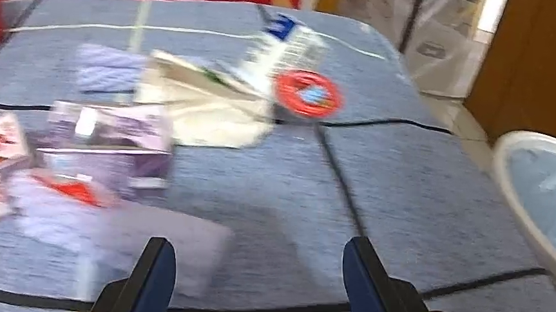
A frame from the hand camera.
Operator: Swiping on a touchscreen showing this image from the red round lid straight over to the white wrapper, would the swipe go right or left? Answer in JSON.
Robot: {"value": "left"}
Operator: To shift a digital zoom from framing the white wrapper to framing the red round lid, which horizontal direction must the view pan in the image, left or right? Answer in JSON.
Robot: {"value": "right"}
